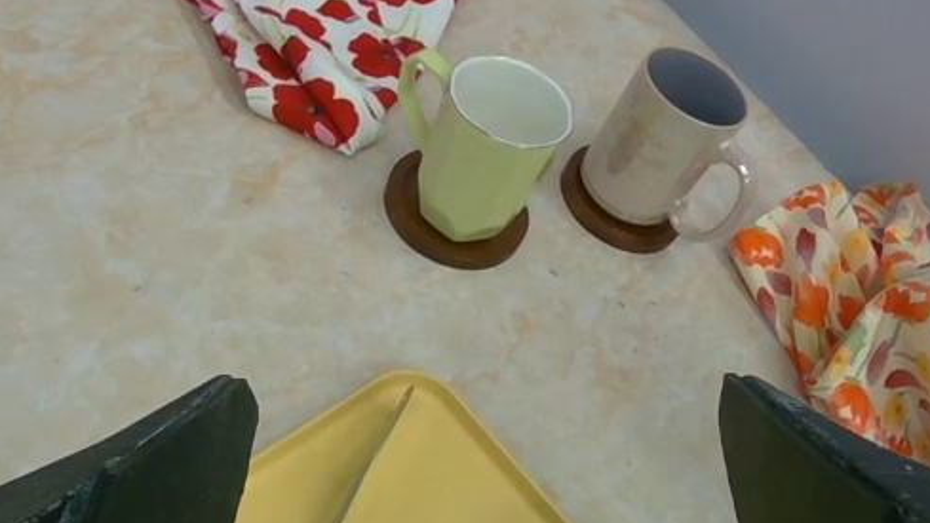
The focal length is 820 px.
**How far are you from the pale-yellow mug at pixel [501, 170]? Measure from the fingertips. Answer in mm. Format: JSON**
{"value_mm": 378}

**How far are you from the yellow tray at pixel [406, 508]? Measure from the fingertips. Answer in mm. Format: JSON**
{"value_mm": 336}

